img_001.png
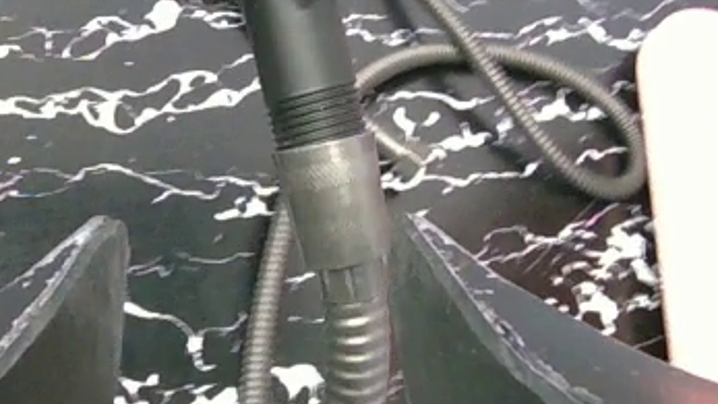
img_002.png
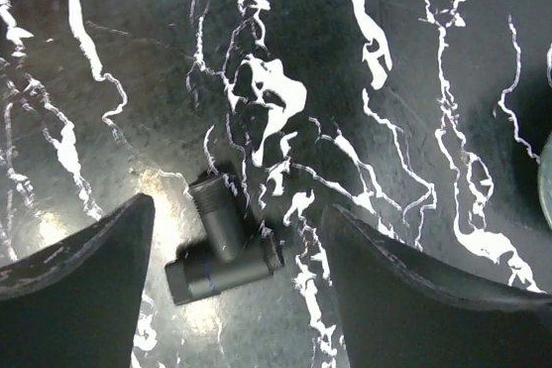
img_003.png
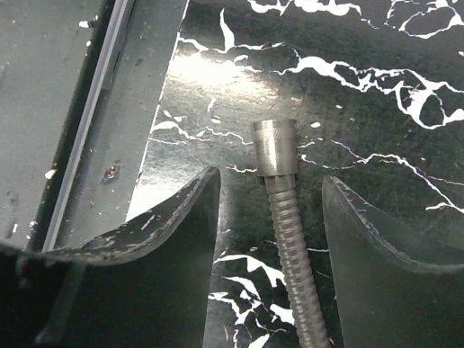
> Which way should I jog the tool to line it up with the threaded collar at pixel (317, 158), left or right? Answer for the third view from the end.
From what I can see, right.
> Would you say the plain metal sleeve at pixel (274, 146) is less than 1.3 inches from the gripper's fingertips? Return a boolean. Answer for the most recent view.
True
